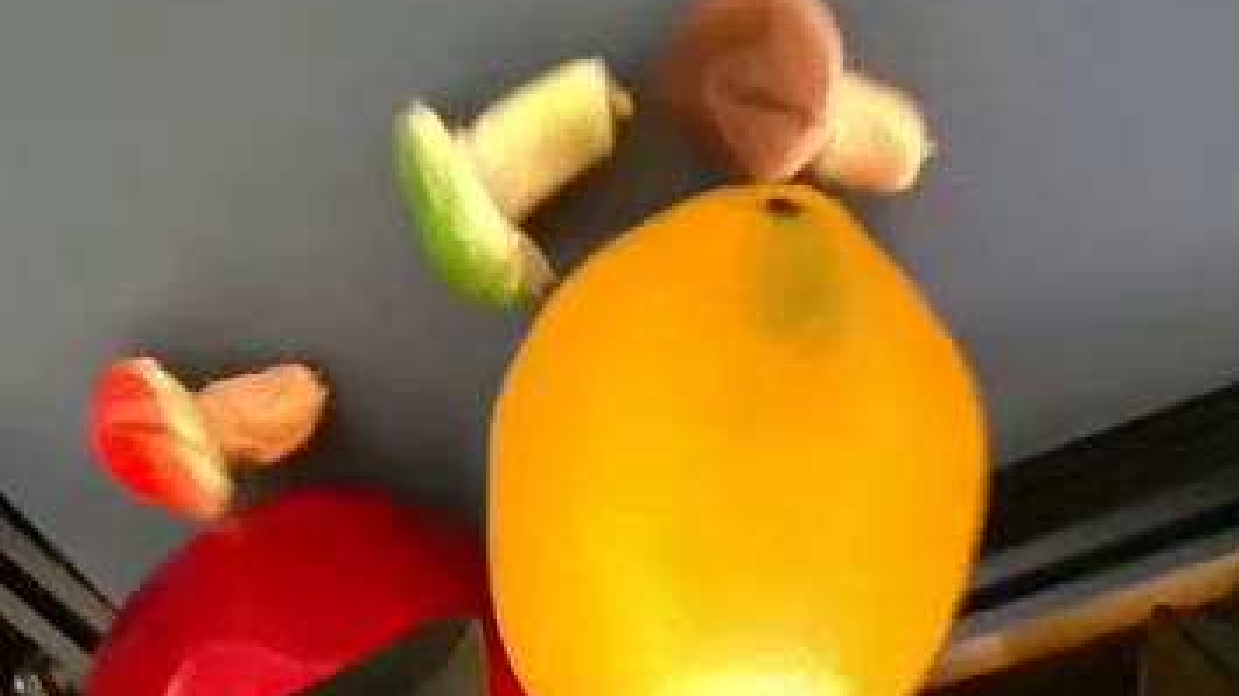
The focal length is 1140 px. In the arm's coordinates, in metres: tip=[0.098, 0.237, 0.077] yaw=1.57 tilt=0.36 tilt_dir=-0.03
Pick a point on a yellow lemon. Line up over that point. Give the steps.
Yellow lemon: pixel (736, 494)
Spot straight below the gripper: (808, 274)
Gap right in the image ≈ -0.010 m
Gap up in the image ≈ 0.010 m (measured in the arm's xy plane; from this camera angle, the point appears below the landing spot)
Image right, in the arm's axes = (cos(yaw), sin(yaw)) = (cos(1.57), sin(1.57)) = (0.001, 1.000)
Image up, in the arm's axes = (-sin(yaw), cos(yaw)) = (-1.000, 0.001)
Move = gap right × image right + gap up × image up = -0.010 × (0.001, 1.000) + 0.010 × (-1.000, 0.001) = (-0.010, -0.010) m
Goal = tip + move = (0.098, 0.237) + (-0.010, -0.010) = (0.088, 0.227) m
Length of the move = √((-0.010)² + (-0.010)²) = 0.014 m
Lined up to begin with (within 0.02 m)? 0.014 < 0.02, so yes
